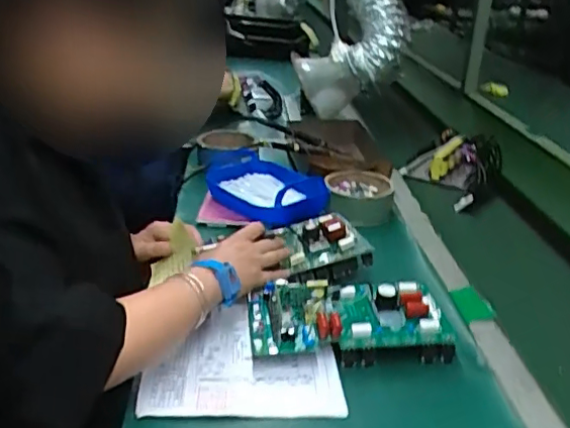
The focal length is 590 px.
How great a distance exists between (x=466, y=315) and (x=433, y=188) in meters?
0.404

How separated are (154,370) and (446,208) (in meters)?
0.640

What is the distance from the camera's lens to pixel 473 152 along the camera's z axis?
4.024 feet

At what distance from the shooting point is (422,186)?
1140 mm

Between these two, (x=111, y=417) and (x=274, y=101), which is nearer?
(x=111, y=417)

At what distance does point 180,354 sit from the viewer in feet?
2.222

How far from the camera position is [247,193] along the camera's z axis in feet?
3.347

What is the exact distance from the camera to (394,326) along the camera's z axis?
0.689m

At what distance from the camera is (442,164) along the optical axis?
48.68 inches

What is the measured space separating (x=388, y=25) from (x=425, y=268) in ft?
2.367

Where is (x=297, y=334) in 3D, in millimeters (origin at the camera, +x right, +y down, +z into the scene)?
(14, 135, 663)

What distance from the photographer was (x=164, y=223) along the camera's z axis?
0.828 m

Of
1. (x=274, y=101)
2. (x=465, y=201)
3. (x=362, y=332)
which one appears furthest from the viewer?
(x=274, y=101)

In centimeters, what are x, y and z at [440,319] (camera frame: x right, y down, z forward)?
(18.3, 12.5, 70.2)

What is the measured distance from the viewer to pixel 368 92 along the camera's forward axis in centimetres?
144.4

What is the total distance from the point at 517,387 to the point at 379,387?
146mm

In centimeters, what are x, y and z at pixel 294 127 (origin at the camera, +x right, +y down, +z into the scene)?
(2.0, -18.3, 126.2)

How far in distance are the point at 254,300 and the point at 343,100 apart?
82.1 cm

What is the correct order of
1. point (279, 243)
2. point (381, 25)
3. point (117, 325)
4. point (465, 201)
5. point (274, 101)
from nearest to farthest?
1. point (117, 325)
2. point (279, 243)
3. point (465, 201)
4. point (381, 25)
5. point (274, 101)

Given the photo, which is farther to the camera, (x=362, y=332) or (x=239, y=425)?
(x=362, y=332)

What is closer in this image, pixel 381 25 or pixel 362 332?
pixel 362 332

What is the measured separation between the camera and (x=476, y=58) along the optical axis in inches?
82.91

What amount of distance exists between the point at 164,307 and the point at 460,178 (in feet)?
2.594
